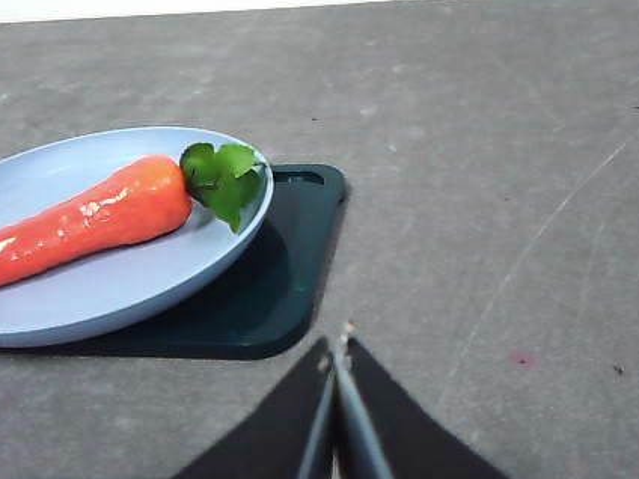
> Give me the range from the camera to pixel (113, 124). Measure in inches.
20.7
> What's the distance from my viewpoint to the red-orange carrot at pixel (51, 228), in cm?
34.5
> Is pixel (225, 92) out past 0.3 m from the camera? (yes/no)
Yes
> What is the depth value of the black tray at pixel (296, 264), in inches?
13.4
